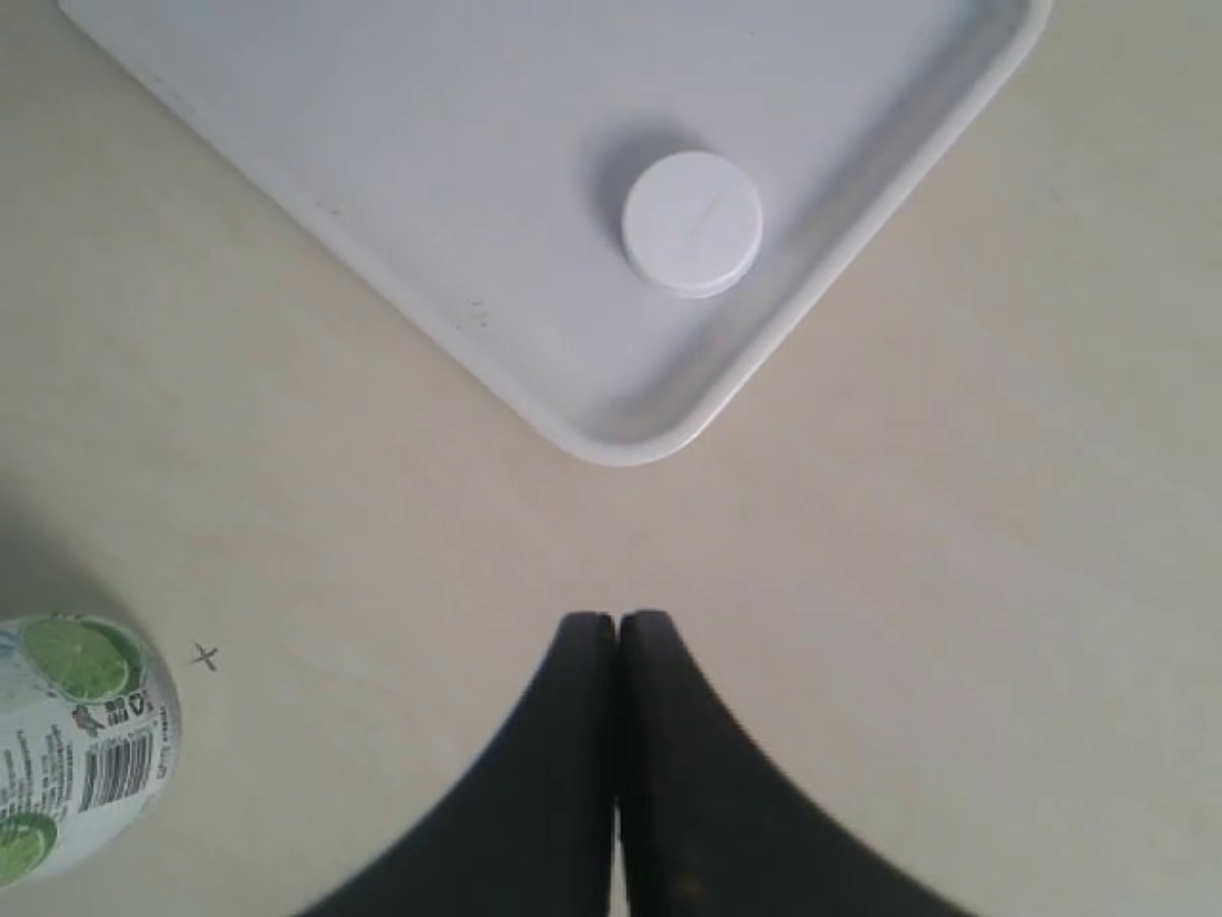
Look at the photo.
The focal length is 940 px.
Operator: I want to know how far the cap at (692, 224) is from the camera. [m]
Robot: 0.269 m.
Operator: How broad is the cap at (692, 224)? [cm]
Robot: 4.1 cm.
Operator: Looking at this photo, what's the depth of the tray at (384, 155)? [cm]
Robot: 29.1 cm.
